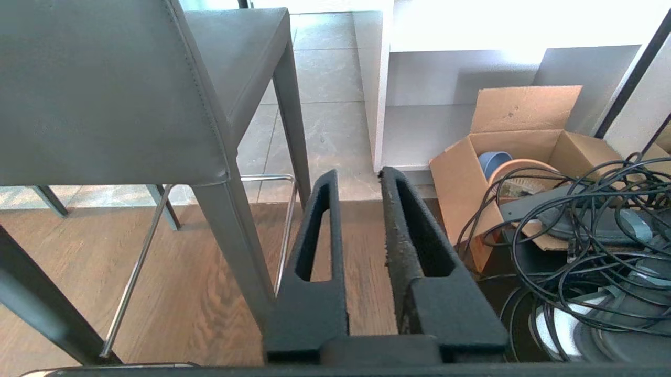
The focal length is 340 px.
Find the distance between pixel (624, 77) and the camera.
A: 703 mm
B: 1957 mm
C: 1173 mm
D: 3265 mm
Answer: A: 703 mm
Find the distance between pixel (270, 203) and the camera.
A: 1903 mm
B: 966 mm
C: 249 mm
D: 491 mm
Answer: B: 966 mm
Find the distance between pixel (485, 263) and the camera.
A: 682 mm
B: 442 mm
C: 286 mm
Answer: A: 682 mm
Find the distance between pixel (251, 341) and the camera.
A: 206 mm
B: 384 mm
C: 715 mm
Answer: C: 715 mm
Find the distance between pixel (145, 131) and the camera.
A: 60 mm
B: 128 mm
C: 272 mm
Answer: C: 272 mm
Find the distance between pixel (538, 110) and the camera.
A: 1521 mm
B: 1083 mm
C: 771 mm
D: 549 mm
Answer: C: 771 mm
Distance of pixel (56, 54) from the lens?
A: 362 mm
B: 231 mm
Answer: B: 231 mm
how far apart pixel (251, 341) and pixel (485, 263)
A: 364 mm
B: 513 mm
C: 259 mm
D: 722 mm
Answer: B: 513 mm
